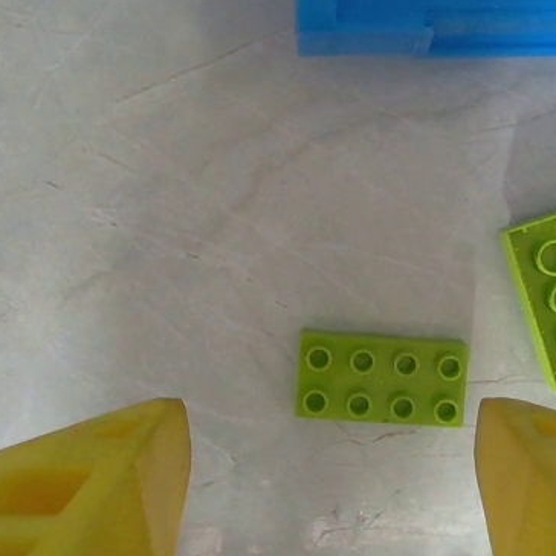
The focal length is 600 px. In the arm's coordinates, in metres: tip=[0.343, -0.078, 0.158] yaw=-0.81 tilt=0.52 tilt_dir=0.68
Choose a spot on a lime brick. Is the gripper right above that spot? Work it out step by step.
Lime brick: pixel (355, 378)
Where the gripper would land: (313, 318)
Gap right in the picture ≈ 0.015 m
Gap up in the picture ≈ -0.021 m
Picture right, in the arm's axes = (cos(yaw), sin(yaw)) = (cos(-0.81), sin(-0.81)) = (0.689, -0.724)
Picture up, in the arm's axes = (-sin(yaw), cos(yaw)) = (0.724, 0.689)
Move = gap right * picture right + gap up * picture up = 0.015 * (0.689, -0.724) + (-0.021) * (0.724, 0.689) = (-0.005, -0.025) m
Target = tip + move = (0.343, -0.078) + (-0.005, -0.025) = (0.338, -0.103) m
Distance to move = sqrt((-0.005)^2 + (-0.025)^2) = 0.025 m
Lined up (within 0.02 m)? 0.025 >= 0.02, so no
